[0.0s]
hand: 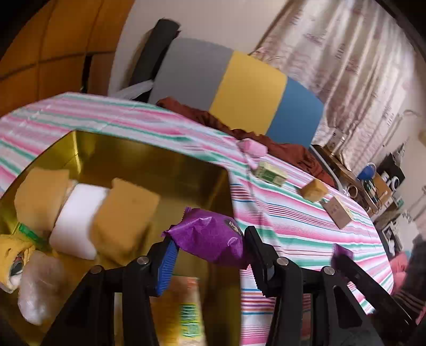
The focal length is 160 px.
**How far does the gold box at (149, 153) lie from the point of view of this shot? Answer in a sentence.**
The camera is 9.1 in from the gold box at (149, 153).

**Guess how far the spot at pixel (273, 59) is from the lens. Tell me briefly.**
33.6 in, roughly.

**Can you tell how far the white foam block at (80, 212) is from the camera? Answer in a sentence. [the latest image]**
It's roughly 5.5 in from the lens.

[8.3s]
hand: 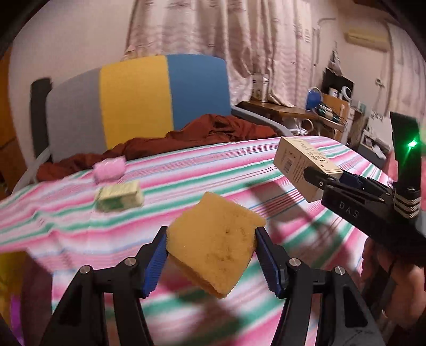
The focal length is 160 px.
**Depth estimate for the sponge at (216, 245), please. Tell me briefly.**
4.0 in or so.

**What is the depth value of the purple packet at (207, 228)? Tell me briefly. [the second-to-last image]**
Approximately 4.0 in.

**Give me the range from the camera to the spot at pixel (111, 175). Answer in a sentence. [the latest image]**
It's about 10.8 in away.

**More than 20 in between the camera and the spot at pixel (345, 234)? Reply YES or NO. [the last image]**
NO

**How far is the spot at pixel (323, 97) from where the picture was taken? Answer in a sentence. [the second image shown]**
That's 61.5 in.

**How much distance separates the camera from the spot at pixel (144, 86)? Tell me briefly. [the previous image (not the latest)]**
27.8 in from the camera.

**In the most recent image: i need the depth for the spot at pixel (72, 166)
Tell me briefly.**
Somewhere near 14.5 in.

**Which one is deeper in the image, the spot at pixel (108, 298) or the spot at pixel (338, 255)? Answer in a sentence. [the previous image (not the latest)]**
The spot at pixel (338, 255) is the more distant one.

